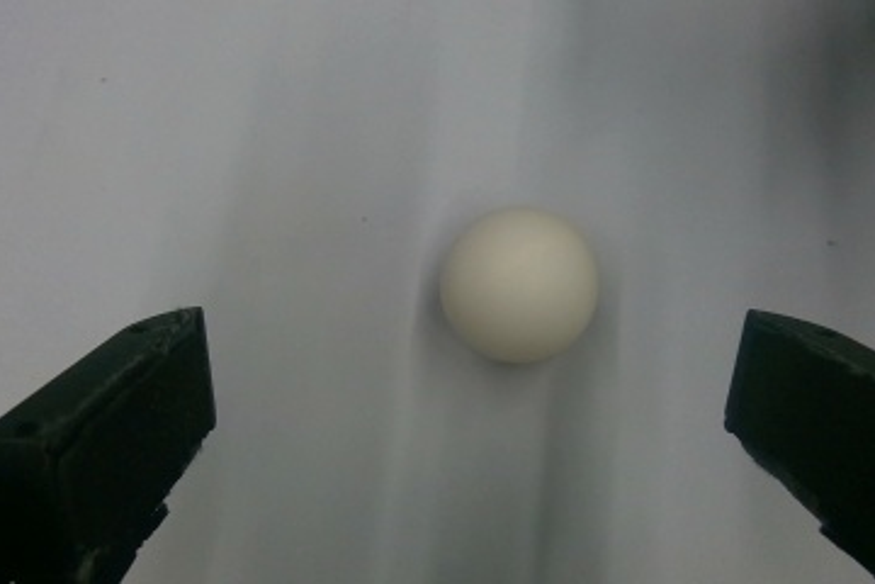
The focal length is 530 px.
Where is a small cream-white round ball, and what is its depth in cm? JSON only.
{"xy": [516, 285], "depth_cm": 12.4}
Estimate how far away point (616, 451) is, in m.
0.147
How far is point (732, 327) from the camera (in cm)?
15.0
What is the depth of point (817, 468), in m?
0.070
